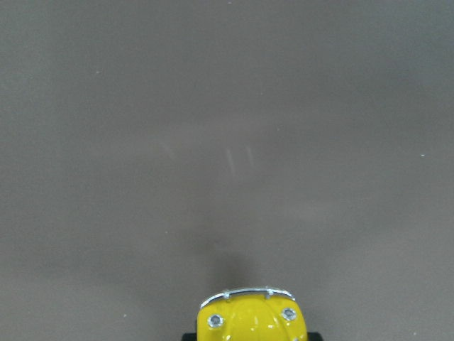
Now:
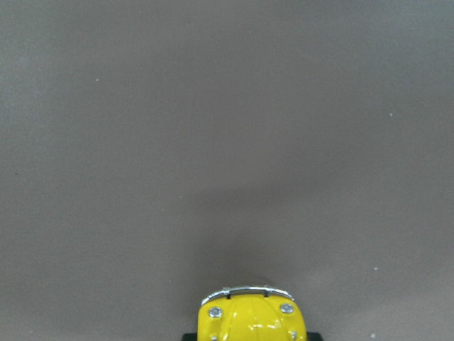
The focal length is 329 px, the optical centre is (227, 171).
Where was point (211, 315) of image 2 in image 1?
moved
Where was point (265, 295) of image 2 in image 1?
moved
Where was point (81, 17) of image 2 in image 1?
[101, 237]
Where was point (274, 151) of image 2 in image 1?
out of view
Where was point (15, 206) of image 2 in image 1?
out of view
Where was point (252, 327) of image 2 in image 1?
moved
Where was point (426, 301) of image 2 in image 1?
out of view
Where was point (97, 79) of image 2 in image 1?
[122, 310]
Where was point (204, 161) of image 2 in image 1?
out of view
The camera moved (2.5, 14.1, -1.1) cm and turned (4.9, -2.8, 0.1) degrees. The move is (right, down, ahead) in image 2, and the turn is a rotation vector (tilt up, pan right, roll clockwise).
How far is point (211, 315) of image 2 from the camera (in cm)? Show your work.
Same point in image 1: it moved, so can't triangulate
Estimated depth ~ 13.2 cm
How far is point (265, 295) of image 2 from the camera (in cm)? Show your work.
Same point in image 1: it moved, so can't triangulate
Estimated depth ~ 14.4 cm
